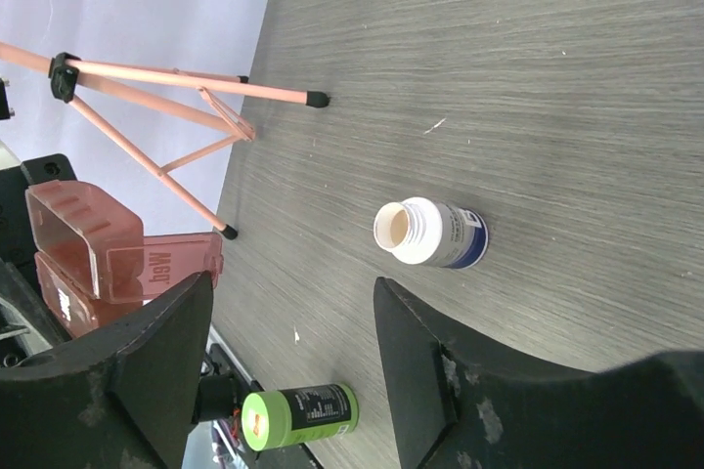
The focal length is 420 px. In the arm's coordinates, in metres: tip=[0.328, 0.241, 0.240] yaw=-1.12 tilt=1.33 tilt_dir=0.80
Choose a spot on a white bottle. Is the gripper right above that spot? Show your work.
White bottle: pixel (432, 234)
Where the gripper would land: (573, 316)
Offset right in the picture ≈ -0.054 m
Offset up in the picture ≈ 0.057 m
Picture right, in the arm's axes = (cos(yaw), sin(yaw)) = (cos(-1.12), sin(-1.12)) = (0.436, -0.900)
Picture up, in the arm's axes = (-sin(yaw), cos(yaw)) = (0.900, 0.436)
Move = offset right × picture right + offset up × picture up = -0.054 × (0.436, -0.900) + 0.057 × (0.900, 0.436) = (0.028, 0.073) m
New position = tip + move = (0.328, 0.241) + (0.028, 0.073) = (0.356, 0.314) m
Distance to move = √(0.028² + 0.073²) = 0.078 m
Lined up (within 0.02 m)? 0.078 ≥ 0.02, so no
